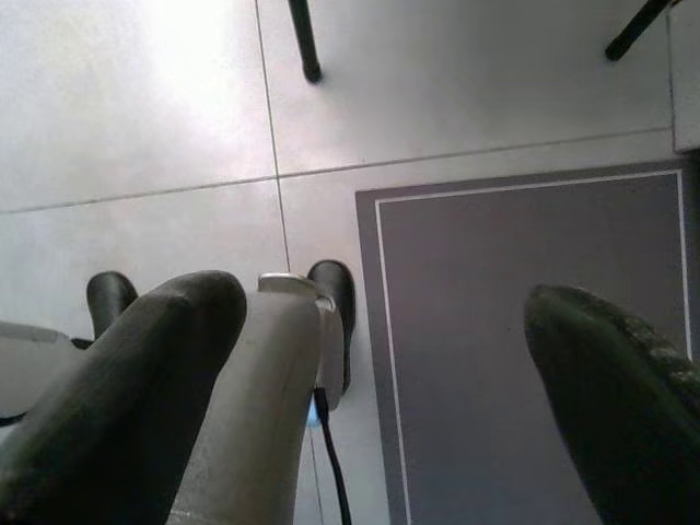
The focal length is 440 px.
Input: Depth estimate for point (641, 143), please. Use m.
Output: 0.607 m
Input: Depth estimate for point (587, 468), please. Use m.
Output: 0.077 m
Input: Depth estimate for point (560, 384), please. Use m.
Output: 0.085 m
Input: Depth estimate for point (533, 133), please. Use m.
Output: 0.610 m
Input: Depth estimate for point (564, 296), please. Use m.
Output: 0.087 m
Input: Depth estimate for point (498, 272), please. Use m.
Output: 0.627 m
